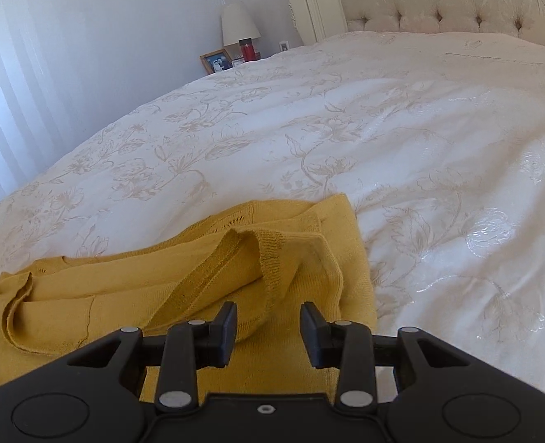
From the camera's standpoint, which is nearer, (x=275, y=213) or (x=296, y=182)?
(x=275, y=213)

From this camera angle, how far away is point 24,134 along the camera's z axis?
1.022 m

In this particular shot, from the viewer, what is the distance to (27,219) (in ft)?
1.493

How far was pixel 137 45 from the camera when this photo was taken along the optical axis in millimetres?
1282

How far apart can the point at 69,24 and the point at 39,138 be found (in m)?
0.574

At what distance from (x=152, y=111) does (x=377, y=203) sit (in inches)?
25.57

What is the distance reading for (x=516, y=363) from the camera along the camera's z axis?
0.394 feet

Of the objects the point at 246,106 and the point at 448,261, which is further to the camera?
the point at 246,106

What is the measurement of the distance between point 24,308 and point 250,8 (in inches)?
70.02

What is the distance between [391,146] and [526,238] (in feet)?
0.615

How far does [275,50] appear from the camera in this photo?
153.2cm

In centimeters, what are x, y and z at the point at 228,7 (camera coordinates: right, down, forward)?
(-23.5, -117.8, 137.4)

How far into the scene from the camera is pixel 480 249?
0.192 m

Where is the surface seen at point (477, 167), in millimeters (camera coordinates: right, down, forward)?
(215, -59, 266)

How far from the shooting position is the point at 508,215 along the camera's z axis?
0.207 metres

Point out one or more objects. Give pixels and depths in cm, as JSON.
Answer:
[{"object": "bed", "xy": [470, 174], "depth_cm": 26.2}]

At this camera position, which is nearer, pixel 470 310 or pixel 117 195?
pixel 470 310

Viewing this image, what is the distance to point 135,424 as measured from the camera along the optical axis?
0.044 metres
